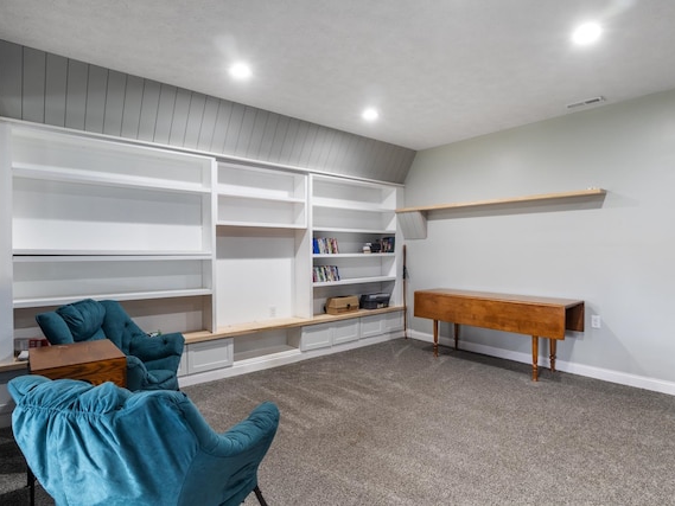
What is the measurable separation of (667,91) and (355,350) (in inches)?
153

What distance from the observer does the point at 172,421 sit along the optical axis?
1.13 metres

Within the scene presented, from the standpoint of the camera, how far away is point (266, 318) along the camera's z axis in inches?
178

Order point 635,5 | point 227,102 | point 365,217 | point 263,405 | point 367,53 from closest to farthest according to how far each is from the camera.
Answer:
point 263,405, point 635,5, point 367,53, point 227,102, point 365,217

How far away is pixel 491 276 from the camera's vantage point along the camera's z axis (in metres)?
4.56

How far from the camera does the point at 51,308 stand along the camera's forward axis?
3.19m

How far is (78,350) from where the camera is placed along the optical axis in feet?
7.16

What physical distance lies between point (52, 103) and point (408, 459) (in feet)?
11.2

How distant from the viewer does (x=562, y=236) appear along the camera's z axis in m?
4.01

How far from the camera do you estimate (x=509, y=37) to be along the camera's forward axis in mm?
2484

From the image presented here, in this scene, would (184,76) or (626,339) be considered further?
(626,339)

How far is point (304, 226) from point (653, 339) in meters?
3.45

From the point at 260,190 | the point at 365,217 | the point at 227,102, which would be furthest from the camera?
the point at 365,217

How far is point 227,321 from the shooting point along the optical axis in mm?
4213

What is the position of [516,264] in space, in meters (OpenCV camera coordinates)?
(1.94, 0.13, 4.36)

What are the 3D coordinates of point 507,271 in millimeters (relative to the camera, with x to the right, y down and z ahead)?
(1873, 208, 4435)

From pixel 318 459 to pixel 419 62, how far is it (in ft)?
8.83

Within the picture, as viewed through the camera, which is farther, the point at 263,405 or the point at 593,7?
the point at 593,7

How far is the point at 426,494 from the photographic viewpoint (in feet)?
6.70

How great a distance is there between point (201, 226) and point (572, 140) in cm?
375

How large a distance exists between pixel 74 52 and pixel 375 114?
245 centimetres

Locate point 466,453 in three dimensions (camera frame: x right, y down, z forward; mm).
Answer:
(787, 1220, 2447)

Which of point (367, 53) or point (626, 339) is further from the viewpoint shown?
point (626, 339)
